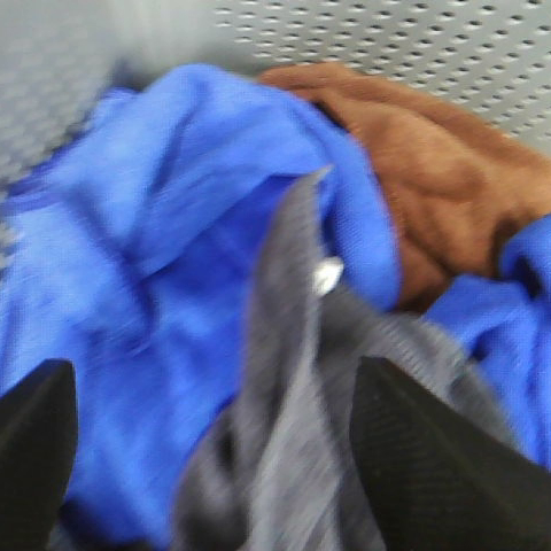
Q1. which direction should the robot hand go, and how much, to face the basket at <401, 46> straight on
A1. 0.079 metres to the right and 0.068 metres up

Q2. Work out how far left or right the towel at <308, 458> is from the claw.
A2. 0.028 metres to the right

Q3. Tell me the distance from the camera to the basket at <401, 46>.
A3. 0.233 metres

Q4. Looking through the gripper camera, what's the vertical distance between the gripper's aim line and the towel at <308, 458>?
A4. 0.044 metres down

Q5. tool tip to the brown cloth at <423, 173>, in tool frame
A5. 0.096 metres to the right, 0.014 metres up and 0.147 metres forward

